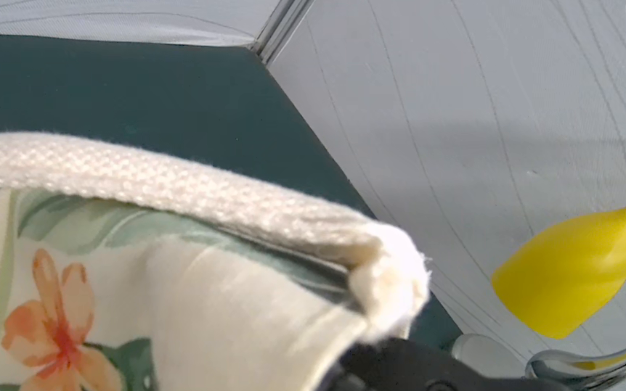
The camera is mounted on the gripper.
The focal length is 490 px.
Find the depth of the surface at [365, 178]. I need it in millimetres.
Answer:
760 mm
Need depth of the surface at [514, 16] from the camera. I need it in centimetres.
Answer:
65.1 cm
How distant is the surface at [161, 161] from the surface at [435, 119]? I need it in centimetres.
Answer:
62.6 cm
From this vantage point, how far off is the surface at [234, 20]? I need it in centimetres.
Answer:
73.2 cm
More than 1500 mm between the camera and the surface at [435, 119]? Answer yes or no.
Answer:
no
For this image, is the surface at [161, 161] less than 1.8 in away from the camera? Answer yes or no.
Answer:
no
